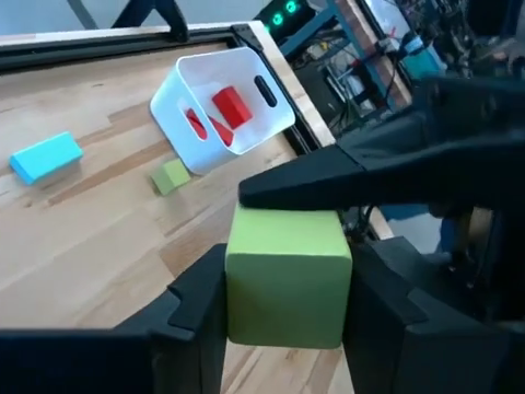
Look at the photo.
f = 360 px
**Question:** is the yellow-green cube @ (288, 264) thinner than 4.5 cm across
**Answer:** Yes.

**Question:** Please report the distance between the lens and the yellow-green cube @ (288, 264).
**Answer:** 8.2 cm.

